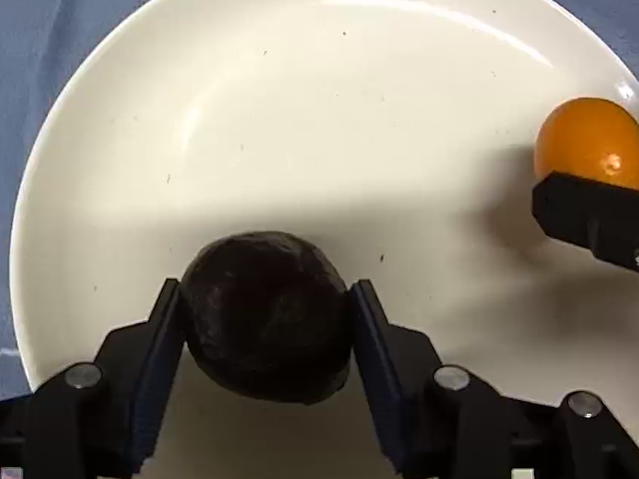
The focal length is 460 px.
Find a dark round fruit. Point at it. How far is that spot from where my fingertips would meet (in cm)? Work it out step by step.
Where the fingertips would meet: at (263, 291), depth: about 13.1 cm
Dark round fruit: at (267, 306), depth: about 10.2 cm
Ahead = object depth - fingertip depth = 10.2 - 13.1 = -2.9 cm
Right of the fingertips: about 0.1 cm
Down from the fingertips: about -0.4 cm
Distance = sqrt(ahead^2 + right^2 + down^2) = sqrt((-2.9)^2 + 0.1^2 + (-0.4)^2) = 2.9 cm
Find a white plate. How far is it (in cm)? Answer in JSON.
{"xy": [351, 96], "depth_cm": 18.2}
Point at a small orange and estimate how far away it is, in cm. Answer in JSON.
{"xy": [589, 137], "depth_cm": 10.1}
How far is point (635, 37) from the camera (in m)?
0.196
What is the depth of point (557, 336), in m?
0.135
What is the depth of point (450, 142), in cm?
17.2
